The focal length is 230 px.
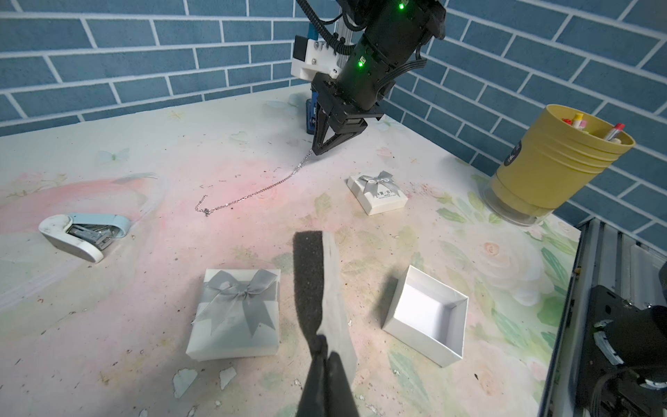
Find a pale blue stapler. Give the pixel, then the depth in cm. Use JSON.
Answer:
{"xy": [84, 231], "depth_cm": 25.2}

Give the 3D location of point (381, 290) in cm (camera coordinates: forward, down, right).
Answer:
(28.6, 7.7, 6.8)

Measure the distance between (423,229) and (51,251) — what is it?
0.461m

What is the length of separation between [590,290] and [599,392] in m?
0.167

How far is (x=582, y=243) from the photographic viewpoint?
43.0 centimetres

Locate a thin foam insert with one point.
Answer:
(317, 281)

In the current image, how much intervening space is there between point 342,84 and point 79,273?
13.45 inches

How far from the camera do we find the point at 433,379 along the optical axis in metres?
0.234

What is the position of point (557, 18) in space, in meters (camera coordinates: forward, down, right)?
(0.405, -0.331, 0.399)

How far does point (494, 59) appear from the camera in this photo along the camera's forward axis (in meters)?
0.483

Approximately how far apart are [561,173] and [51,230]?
0.637m

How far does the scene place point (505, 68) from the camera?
0.476 meters

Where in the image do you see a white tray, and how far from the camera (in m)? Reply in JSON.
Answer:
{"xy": [426, 317], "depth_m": 0.272}

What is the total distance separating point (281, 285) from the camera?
267 mm

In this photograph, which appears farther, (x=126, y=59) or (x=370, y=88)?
(x=126, y=59)

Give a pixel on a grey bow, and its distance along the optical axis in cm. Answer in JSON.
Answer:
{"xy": [261, 309], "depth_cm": 20.9}

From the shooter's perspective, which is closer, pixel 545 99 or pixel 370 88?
pixel 370 88

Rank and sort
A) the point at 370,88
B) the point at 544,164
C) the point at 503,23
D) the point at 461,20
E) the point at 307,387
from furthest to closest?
the point at 461,20, the point at 503,23, the point at 544,164, the point at 370,88, the point at 307,387

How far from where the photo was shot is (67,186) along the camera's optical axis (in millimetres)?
301

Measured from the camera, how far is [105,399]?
7.21 inches

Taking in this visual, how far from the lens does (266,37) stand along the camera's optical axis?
0.545 metres
